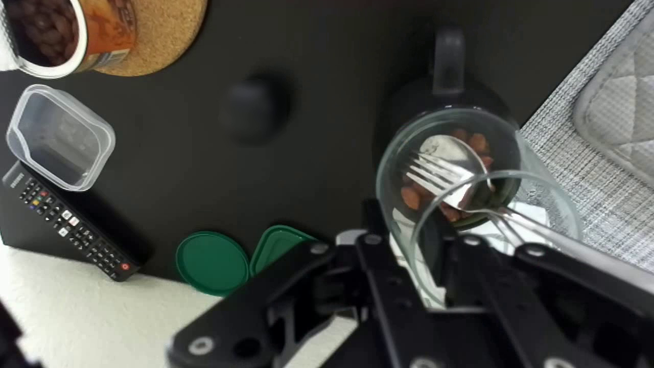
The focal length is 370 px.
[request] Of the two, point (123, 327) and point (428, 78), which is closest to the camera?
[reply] point (428, 78)
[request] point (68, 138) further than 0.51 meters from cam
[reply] no
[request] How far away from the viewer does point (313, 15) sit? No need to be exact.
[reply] about 0.31 meters
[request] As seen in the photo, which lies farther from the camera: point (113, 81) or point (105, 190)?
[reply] point (105, 190)
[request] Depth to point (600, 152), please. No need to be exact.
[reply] about 0.32 meters
